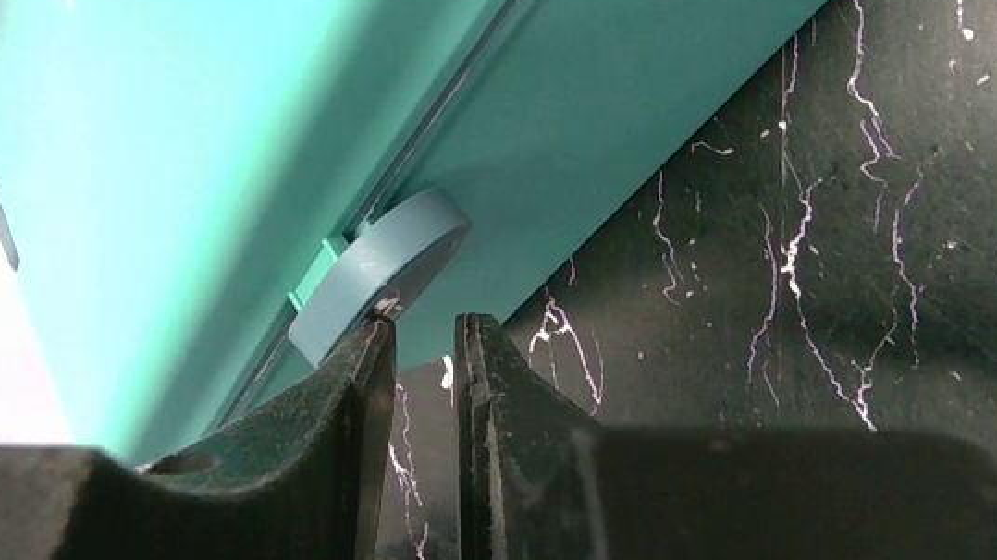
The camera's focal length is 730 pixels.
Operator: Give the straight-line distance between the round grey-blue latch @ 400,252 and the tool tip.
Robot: 22 mm
